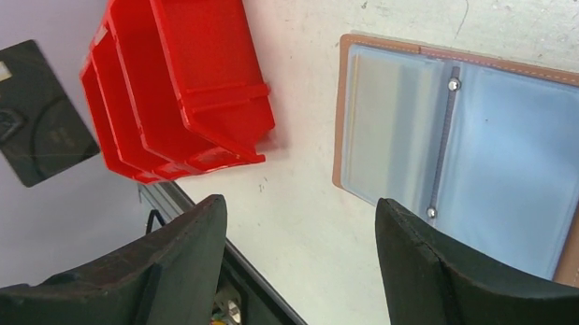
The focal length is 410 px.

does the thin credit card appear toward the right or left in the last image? Left.
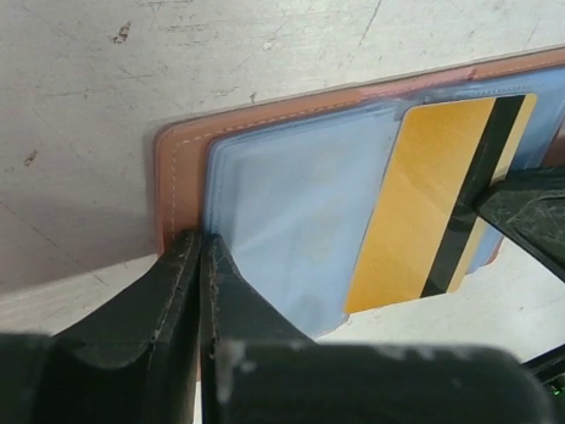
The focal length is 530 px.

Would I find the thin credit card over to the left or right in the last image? Right.
